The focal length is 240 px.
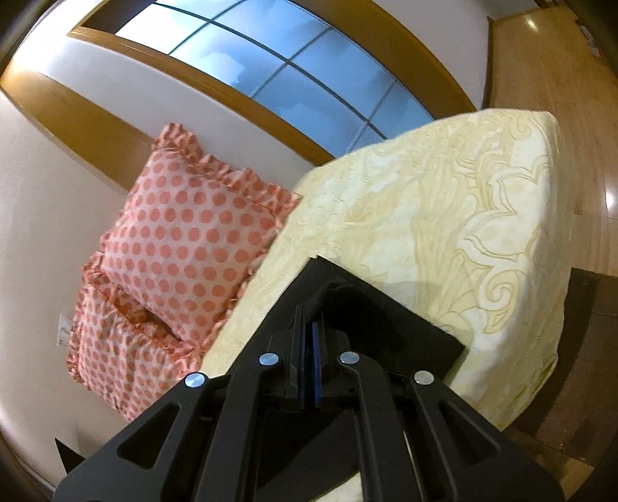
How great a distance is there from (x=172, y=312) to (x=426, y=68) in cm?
151.7

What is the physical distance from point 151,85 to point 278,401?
2.709 feet

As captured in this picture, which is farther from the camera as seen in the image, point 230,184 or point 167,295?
point 230,184

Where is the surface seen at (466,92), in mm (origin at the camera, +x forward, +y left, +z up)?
(925, -925, 936)

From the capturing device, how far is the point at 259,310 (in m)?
0.32

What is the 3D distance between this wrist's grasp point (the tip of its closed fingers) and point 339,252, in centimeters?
11.0

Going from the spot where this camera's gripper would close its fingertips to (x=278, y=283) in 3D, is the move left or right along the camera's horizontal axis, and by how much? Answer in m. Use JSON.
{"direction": "left", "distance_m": 0.042}

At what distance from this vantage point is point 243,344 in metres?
0.31

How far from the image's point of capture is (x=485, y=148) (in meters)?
0.12

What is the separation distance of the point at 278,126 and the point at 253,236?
379mm

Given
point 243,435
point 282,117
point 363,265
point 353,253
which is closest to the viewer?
point 243,435

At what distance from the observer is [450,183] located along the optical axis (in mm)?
143

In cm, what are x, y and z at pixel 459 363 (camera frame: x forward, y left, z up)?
(8.2, -6.8, -5.1)

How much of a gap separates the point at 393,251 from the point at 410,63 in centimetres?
135.2

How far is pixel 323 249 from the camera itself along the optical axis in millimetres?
261

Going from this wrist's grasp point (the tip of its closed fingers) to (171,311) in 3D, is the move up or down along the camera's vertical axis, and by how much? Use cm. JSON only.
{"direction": "down", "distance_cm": 9.5}

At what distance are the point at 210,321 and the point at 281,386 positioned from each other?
462 mm

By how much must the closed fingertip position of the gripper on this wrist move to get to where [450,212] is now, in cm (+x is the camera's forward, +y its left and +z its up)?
(0.3, -9.0, 6.2)

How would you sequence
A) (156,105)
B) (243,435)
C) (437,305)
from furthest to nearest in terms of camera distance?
1. (156,105)
2. (437,305)
3. (243,435)

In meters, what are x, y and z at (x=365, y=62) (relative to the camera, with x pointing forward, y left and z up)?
(0.999, -0.321, 1.067)

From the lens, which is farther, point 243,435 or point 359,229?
point 359,229

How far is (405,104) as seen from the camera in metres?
1.13

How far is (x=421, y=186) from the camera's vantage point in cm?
16.9

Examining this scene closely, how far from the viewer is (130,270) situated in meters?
0.43

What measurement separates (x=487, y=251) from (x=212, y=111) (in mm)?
712

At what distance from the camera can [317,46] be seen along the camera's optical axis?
0.90 metres

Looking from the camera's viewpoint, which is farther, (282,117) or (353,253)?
(282,117)
